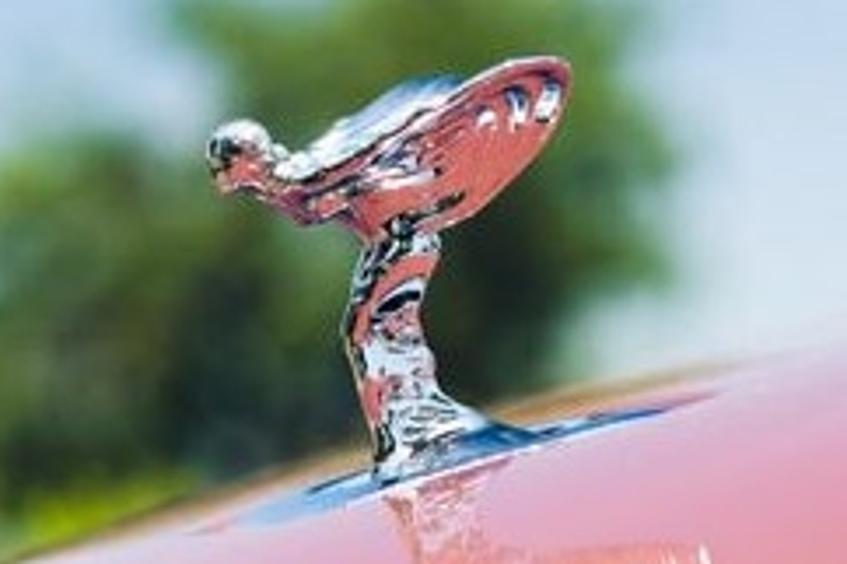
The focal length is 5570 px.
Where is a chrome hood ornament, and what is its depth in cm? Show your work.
Pixel: (404, 229)
Endpoints: (386, 481), (414, 82)
Size in pixels = √((414 − 386)² + (481 − 82)²) = 400 px
Physical size ≈ 8.8 cm
Distance = focal length × physical size ÷ size in pixels = 5570 × 8.8 ÷ 400 = 122.5 cm
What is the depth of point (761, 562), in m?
1.01
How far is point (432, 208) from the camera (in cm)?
122.3
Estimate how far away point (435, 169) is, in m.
1.22
